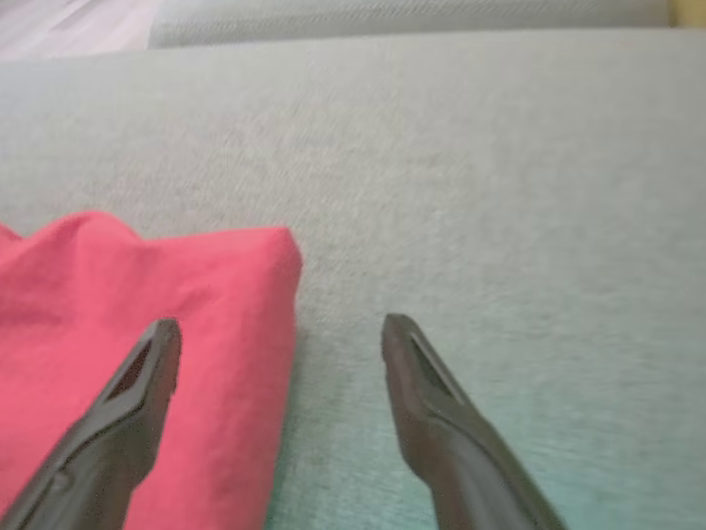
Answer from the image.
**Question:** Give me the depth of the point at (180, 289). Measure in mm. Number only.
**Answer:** 140

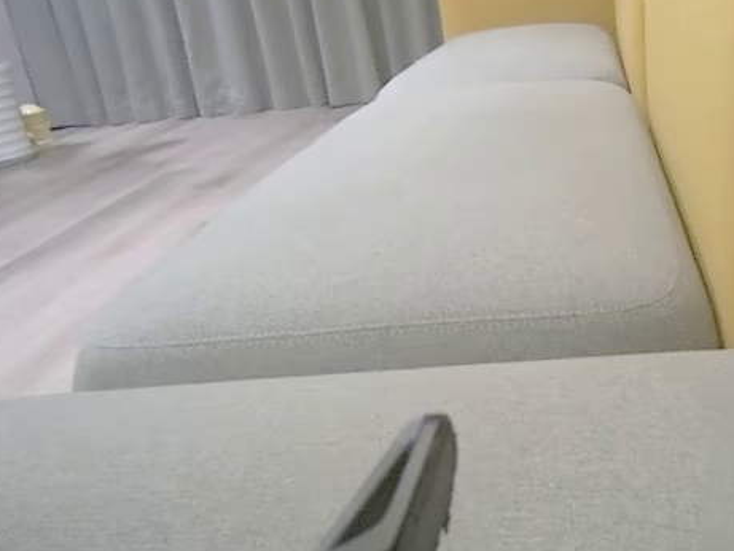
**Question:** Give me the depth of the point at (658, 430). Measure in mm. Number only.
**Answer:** 360

